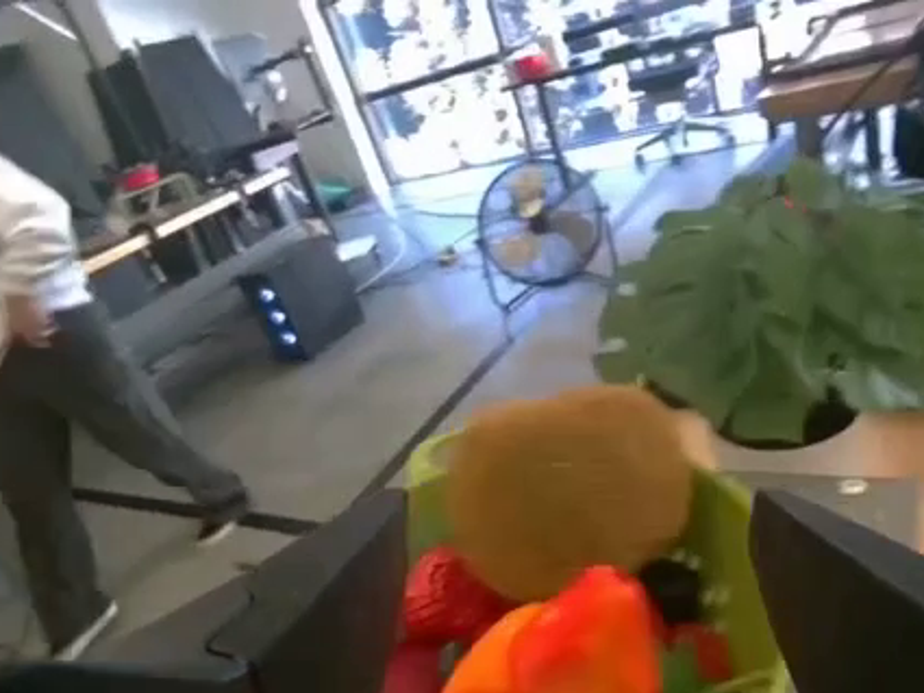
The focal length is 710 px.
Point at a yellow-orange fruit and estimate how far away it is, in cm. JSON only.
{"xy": [570, 470], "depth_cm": 18.1}
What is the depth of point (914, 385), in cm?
31.7
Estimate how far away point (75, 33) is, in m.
3.640
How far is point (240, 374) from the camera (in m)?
3.675
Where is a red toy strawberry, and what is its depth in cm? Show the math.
Pixel: (453, 607)
Edges: (411, 642), (471, 577)
Span in pixels = sqrt((471 - 411)^2 + (642 - 577)^2) = 88 px
Actual span: about 2.2 cm
Depth = focal length * actual span / span in pixels = 710 * 2.2 / 88 = 17.8 cm
